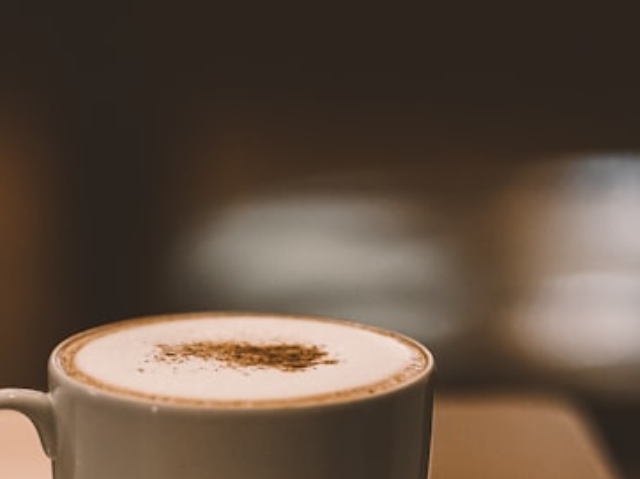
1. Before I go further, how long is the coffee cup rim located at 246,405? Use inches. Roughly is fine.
4
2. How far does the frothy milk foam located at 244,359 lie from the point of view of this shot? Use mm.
686
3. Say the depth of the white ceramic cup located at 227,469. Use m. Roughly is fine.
0.63
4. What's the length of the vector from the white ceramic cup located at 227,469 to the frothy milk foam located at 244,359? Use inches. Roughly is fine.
2
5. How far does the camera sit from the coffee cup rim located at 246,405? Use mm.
632
